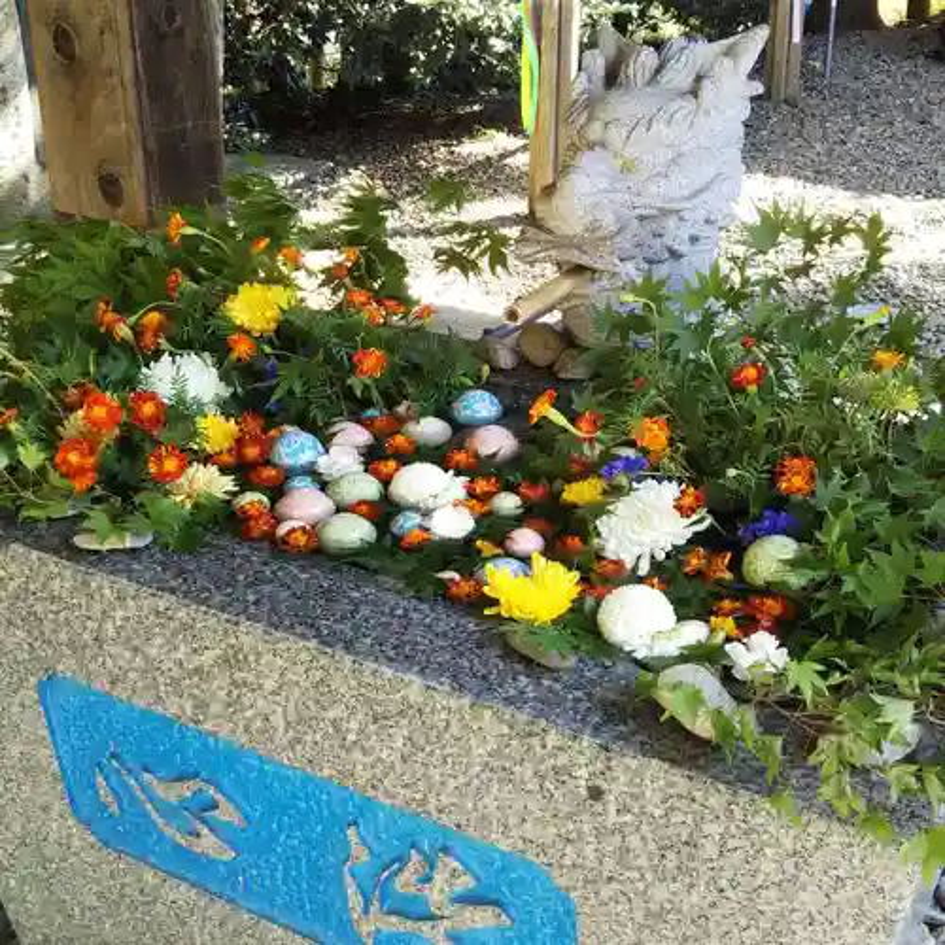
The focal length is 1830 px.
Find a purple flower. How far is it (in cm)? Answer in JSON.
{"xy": [770, 526], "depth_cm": 157.5}
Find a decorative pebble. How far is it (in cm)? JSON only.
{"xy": [305, 507], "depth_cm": 166.7}
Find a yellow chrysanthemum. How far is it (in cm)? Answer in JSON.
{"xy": [533, 590], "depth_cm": 148.5}
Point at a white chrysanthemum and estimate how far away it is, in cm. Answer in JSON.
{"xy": [647, 526], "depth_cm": 154.9}
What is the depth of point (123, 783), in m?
1.743
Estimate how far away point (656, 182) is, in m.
1.862
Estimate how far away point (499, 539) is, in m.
1.626
